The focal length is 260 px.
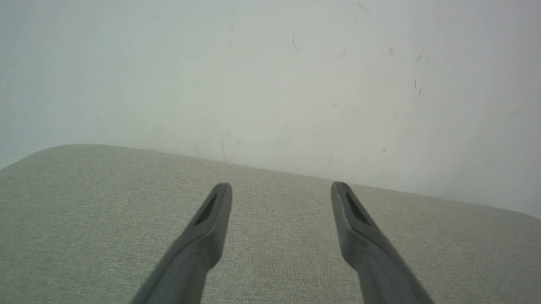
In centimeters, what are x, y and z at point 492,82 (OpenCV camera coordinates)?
(49.8, -15.8, 52.6)

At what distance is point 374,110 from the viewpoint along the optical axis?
0.567 m

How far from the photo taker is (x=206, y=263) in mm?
80

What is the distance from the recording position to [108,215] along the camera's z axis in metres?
0.302

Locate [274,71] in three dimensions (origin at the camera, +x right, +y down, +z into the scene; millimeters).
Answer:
(9, -168, 540)

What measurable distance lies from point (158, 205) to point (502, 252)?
45.5 cm

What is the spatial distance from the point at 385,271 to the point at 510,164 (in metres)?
0.819

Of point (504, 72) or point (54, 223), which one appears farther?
point (504, 72)

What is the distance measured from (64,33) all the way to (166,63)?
0.654 feet

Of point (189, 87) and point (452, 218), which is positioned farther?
point (189, 87)

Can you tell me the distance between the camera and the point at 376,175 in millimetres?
641

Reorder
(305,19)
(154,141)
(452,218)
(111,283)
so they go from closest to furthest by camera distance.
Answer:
1. (111,283)
2. (452,218)
3. (305,19)
4. (154,141)

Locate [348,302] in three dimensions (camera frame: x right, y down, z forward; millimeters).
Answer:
(71, 138, 226)

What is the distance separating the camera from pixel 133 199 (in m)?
0.330

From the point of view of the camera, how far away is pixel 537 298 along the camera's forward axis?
0.812 feet

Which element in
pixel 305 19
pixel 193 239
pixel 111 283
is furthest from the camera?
pixel 305 19

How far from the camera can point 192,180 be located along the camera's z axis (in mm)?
382

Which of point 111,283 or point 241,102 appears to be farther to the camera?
point 241,102

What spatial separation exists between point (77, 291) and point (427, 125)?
667 mm

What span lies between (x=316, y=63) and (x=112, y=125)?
0.470 metres

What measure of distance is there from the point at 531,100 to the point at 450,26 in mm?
292

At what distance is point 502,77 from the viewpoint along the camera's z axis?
520 millimetres

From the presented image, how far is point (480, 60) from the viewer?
50.8 cm
